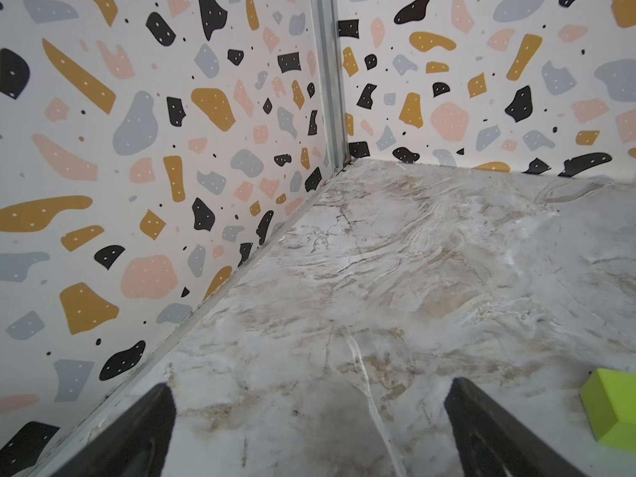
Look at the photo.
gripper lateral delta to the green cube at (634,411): right by 18.2 centimetres
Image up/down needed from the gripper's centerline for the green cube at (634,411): down
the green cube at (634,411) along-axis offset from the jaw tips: 3.5 centimetres
